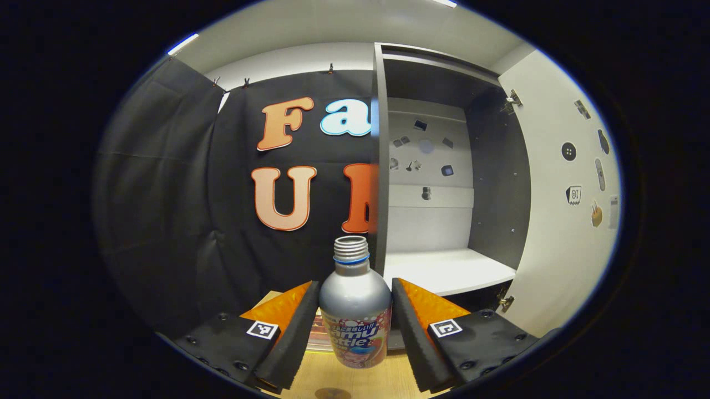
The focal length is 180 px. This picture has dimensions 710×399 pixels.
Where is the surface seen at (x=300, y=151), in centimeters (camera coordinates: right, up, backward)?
(-25.0, 26.5, -78.2)

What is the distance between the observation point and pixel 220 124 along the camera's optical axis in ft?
2.454

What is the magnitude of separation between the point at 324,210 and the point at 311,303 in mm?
678

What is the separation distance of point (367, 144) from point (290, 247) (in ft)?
2.172

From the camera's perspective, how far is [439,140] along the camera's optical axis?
1.827ft

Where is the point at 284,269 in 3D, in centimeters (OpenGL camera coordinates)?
(-35.9, -40.3, -80.3)

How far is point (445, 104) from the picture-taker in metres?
0.548

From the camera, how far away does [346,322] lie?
104 millimetres

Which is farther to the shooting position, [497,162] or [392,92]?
[392,92]

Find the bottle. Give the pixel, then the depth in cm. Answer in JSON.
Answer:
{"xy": [355, 310], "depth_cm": 10.5}

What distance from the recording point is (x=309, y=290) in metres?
0.121

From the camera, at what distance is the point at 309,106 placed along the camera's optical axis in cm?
78.8

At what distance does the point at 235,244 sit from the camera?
790mm

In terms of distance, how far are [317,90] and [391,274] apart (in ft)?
3.380

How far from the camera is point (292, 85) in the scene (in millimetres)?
806

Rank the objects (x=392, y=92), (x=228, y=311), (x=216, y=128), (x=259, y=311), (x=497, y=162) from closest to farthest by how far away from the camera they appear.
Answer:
(x=259, y=311), (x=497, y=162), (x=392, y=92), (x=228, y=311), (x=216, y=128)

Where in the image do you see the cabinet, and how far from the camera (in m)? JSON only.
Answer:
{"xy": [444, 221], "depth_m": 0.547}

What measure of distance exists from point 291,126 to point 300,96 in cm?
24.0

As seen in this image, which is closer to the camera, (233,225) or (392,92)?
(392,92)
